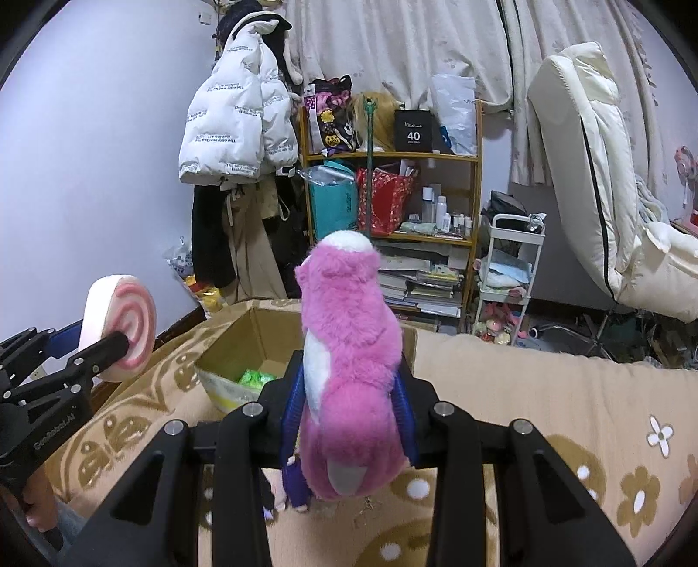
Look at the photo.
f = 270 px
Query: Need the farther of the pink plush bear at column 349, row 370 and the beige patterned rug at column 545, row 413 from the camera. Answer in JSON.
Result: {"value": "beige patterned rug"}
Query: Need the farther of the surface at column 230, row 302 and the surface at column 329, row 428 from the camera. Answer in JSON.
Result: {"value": "surface at column 230, row 302"}
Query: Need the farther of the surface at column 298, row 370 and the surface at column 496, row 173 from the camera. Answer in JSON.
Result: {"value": "surface at column 496, row 173"}
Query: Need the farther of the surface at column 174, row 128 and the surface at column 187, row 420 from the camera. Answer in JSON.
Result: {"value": "surface at column 174, row 128"}
